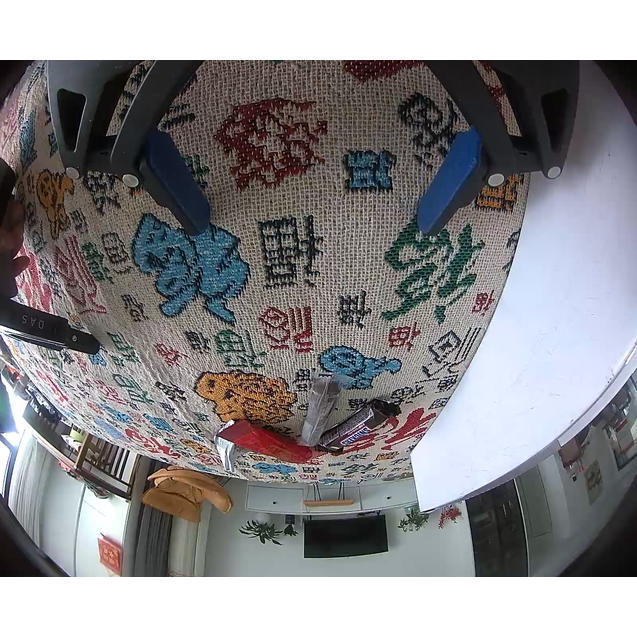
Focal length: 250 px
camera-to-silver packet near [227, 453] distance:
20.6 centimetres
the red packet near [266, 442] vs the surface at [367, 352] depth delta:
4.4 centimetres
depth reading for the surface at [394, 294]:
13.4 centimetres
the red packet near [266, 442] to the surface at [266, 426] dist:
2.5 centimetres
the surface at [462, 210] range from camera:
10.3 centimetres
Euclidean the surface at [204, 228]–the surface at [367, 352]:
12.5 centimetres
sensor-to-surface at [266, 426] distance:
22.9 centimetres
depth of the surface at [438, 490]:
18.6 centimetres
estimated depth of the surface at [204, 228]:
10.1 centimetres
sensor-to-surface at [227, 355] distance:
16.5 centimetres
